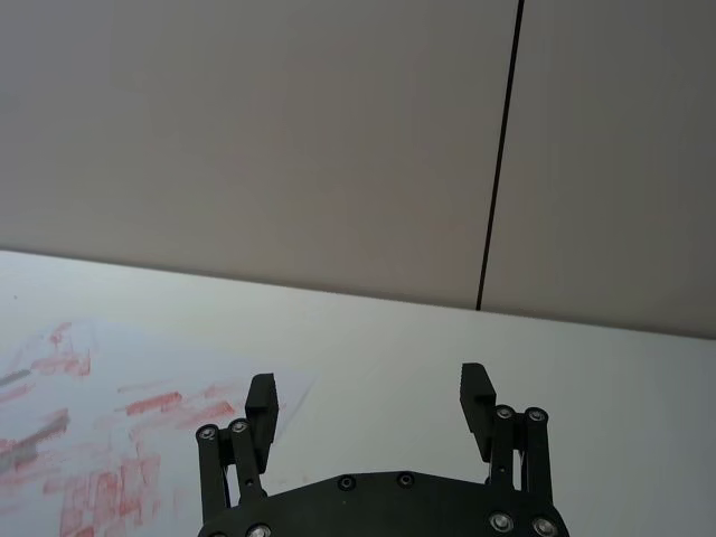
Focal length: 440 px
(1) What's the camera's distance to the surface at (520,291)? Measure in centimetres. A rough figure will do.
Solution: about 46 cm
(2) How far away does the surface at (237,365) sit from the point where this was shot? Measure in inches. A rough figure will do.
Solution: about 16 in
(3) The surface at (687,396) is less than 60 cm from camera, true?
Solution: yes
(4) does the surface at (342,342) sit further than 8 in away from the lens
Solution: yes
